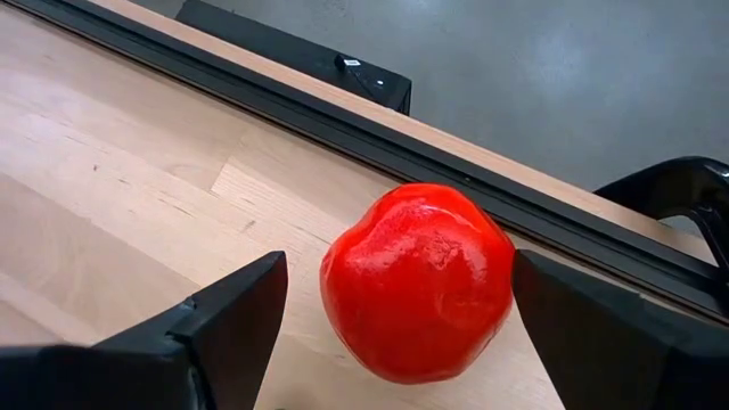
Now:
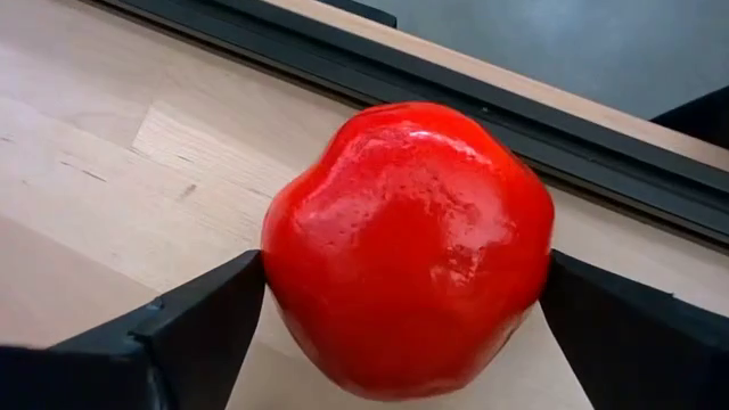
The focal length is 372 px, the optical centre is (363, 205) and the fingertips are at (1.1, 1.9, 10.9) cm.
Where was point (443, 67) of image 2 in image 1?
[440, 149]
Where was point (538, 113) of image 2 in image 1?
[504, 184]
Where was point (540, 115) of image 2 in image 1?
[505, 186]
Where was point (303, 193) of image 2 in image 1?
[351, 243]
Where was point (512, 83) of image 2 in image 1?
[489, 161]
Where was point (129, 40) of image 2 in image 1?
[213, 114]
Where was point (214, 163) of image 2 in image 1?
[271, 206]
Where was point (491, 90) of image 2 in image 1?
[473, 167]
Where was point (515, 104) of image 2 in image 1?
[488, 177]
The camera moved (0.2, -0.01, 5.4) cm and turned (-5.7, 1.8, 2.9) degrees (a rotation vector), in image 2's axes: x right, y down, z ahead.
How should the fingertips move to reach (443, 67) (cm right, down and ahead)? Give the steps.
In image 1: (440, 149)
Lens distortion: small
Without the rotation = (440, 149) rotated by (5.7, -1.8, -2.9) degrees = (425, 107)
Parallax in y = 107 - 67 = 40 px
Pixels from centre = 107 - 205 = -98 px
Depth = (focal length * move down - pixels from centre * move ahead) / parallax = (372 * (-0.01) - (-98) * 5.4) / 40 = (-3.72 - (-529.2)) / 40 = 525.48 / 40 = 13.1 cm
Right of the camera = (x - centre x) * depth / focal length = (443 - 363) * 13.1 / 372 = 2.8 cm
Down from the camera = (y - centre y) * depth / focal length = (67 - 205) * 13.1 / 372 = -4.9 cm
From the fingertips = (right, down, depth) - fingertips = (2.8, -4.9, 13.1) - (1.1, 1.9, 10.9) = (1.7, -6.8, 2.2) cm
Between the fingers? no
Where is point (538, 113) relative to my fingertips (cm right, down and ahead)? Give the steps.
In image 1: (504, 184)
Lens distortion: small
Without the rotation = (504, 184) rotated by (5.7, -1.8, -2.9) degrees = (490, 140)
Parallax in x = 490 - 538 = -48 px
Pixels from centre = 490 - 363 = 127 px
Depth = (focal length * move right - pixels from centre * move ahead) / parallax = (372 * 0.2 - 127 * 5.4) / (-48) = (74.4 - 685.8) / (-48) = -611.4 / (-48) = 12.7 cm
Right of the camera = (x - centre x) * depth / focal length = (538 - 363) * 12.7 / 372 = 6.0 cm
Down from the camera = (y - centre y) * depth / focal length = (113 - 205) * 12.7 / 372 = -3.1 cm
From the fingertips = (right, down, depth) - fingertips = (6.0, -3.1, 12.7) - (1.1, 1.9, 10.9) = (4.9, -5.0, 1.8) cm
Between the fingers? no
